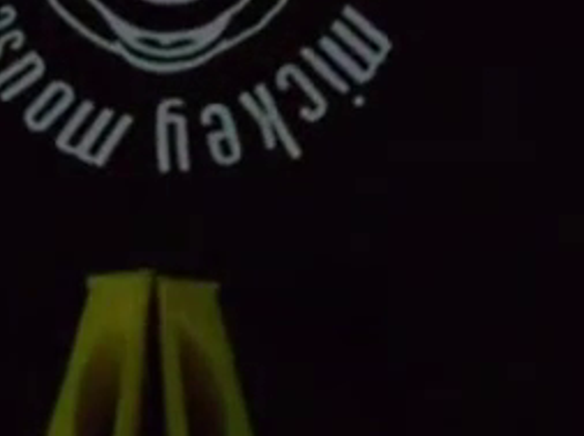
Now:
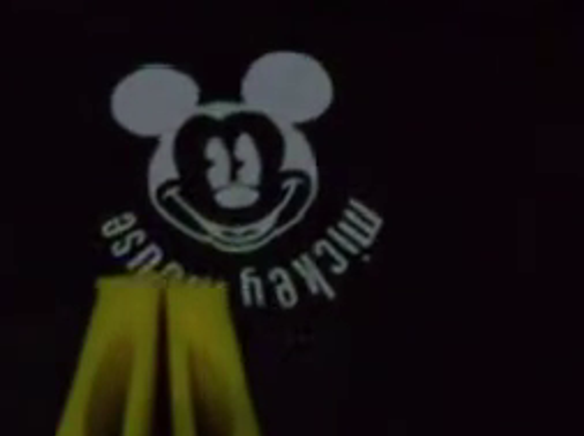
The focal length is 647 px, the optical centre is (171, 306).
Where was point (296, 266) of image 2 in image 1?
[246, 103]
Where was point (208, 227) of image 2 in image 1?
[121, 30]
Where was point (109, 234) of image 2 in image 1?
out of view
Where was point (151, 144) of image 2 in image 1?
out of view
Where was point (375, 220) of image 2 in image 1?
[379, 43]
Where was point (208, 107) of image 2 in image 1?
out of view
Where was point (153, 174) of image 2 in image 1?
out of view
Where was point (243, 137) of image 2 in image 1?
out of view
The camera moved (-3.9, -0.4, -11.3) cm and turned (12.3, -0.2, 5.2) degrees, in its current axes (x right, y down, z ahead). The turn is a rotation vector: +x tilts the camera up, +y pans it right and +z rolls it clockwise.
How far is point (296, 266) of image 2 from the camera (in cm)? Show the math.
In image 1: (246, 103)
Lens distortion: too large to triangulate
Depth ≈ 31.6 cm
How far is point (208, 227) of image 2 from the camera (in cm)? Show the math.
In image 1: (121, 30)
Lens distortion: too large to triangulate
Depth ≈ 33.2 cm
